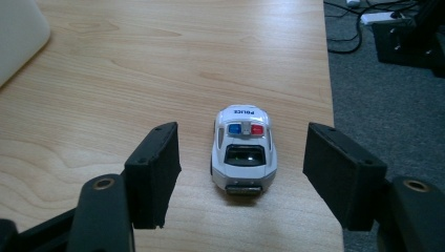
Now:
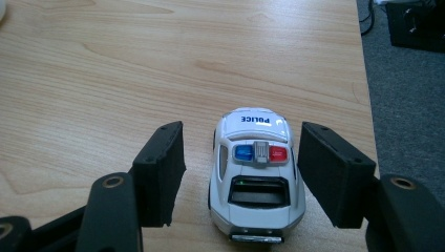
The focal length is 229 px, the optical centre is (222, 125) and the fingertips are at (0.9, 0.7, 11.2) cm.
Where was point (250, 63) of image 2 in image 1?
[241, 74]
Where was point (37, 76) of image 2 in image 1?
[77, 84]
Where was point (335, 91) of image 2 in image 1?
[305, 94]
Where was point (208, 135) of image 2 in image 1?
[209, 125]
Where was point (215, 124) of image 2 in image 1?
[215, 117]
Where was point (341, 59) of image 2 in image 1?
[311, 70]
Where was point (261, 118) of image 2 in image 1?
[248, 111]
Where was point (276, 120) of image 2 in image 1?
[259, 112]
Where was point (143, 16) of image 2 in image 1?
[157, 38]
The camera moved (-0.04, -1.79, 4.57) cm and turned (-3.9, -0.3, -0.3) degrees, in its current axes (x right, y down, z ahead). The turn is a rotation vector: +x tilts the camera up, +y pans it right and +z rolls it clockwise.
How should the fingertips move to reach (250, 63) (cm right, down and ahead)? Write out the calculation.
Match in image 1: (241, 74)
Lens distortion: small
Without the rotation = (241, 74) rotated by (3.9, 0.3, 0.3) degrees = (243, 57)
Shift in x = 243 - 250 = -7 px, too small to triangulate
Depth by eye ~ 16.4 cm
Right of the camera = (x - centre x) * depth / focal length = (250 - 222) * 16.4 / 229 = 2.0 cm
Down from the camera = (y - centre y) * depth / focal length = (63 - 125) * 16.4 / 229 = -4.4 cm
Offset = (right, down, depth) - fingertips = (2.0, -4.4, 16.4) - (0.9, 0.7, 11.2) = (1.1, -5.1, 5.2) cm
If I closed now, would that point be between the fingertips? no
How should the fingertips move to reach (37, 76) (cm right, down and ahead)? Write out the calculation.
Match in image 1: (77, 84)
Lens distortion: small
Without the rotation = (77, 84) rotated by (3.9, 0.3, 0.3) degrees = (77, 67)
Shift in x = 77 - 37 = 40 px
Pixels from centre = 77 - 222 = -145 px
Depth = (focal length * move right - pixels from centre * move ahead) / shift = (229 * (-0.04) - (-145) * 4.57) / 40 = (-9.16 - (-662.65)) / 40 = 653.49 / 40 = 16.3 cm
Right of the camera ~ -13.3 cm
Down from the camera ~ -3.6 cm
Offset = (right, down, depth) - fingertips = (-13.3, -3.6, 16.3) - (0.9, 0.7, 11.2) = (-14.2, -4.3, 5.1) cm
If I closed now, would that point be between the fingertips? no
